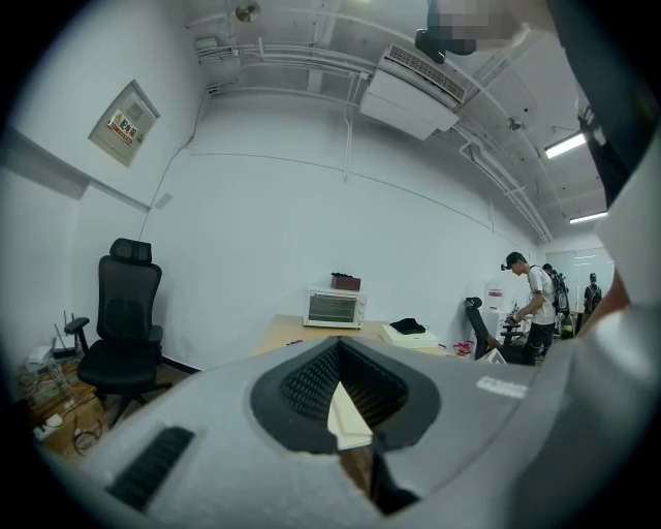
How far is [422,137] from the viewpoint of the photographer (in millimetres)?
1402

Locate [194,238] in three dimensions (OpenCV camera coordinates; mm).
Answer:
(-1176, -209, 1052)

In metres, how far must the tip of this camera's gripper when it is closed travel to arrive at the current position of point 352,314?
0.983

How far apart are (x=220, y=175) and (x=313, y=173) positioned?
0.862 meters

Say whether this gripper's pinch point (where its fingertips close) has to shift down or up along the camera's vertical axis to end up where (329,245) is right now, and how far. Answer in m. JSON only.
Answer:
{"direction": "up", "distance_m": 0.200}

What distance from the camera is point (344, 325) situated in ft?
3.343

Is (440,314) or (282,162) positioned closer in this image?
(282,162)

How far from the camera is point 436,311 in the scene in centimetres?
151.5

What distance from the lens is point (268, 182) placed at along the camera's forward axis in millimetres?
1215

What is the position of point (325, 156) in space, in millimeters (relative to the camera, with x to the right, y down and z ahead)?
(-80, -1032, 1341)

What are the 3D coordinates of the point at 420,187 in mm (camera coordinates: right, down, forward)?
(994, -866, 1555)

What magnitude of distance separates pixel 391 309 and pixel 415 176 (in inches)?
59.42

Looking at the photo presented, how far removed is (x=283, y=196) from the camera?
1238mm

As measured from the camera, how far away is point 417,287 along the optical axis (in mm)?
1466

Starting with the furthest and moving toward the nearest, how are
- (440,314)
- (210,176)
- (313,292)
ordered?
(440,314)
(210,176)
(313,292)

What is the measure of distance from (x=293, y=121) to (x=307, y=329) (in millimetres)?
1973

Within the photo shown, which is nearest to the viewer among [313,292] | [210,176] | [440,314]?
[313,292]

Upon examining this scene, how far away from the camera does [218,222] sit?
1.107 meters

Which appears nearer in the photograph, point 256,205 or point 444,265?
point 256,205

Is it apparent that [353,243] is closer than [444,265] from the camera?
Yes

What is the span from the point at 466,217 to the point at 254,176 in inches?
100.90

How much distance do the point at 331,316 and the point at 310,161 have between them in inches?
53.46

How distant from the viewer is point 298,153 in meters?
1.287

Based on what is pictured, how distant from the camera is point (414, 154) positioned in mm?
1581

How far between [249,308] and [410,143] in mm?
2550

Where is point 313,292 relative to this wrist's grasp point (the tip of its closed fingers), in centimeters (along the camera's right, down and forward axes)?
(-13.9, 13.9, 86.9)

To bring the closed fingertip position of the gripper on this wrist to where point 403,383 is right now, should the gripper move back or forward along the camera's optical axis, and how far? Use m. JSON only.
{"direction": "back", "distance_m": 0.051}
